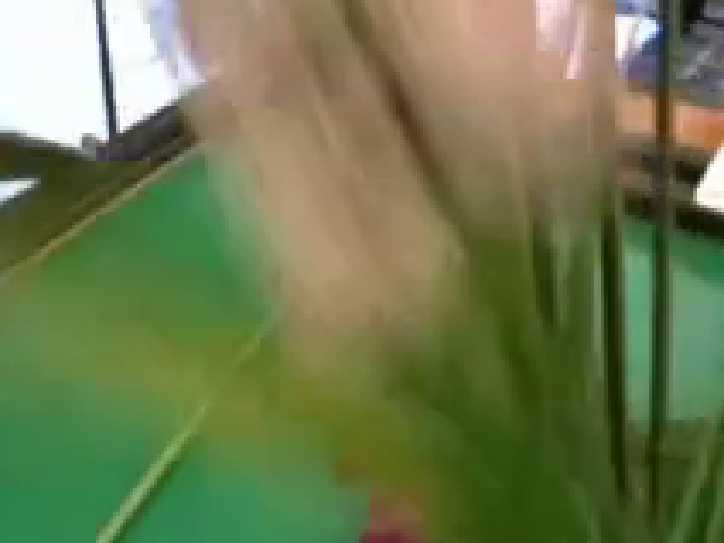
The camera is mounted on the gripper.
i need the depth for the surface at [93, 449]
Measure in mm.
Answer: 449 mm
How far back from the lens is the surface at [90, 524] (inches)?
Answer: 16.3 in
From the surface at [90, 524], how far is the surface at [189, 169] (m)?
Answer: 0.280 m
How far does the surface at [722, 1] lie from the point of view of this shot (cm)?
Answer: 42.0 cm
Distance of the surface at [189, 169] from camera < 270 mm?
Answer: No
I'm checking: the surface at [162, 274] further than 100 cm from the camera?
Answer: No
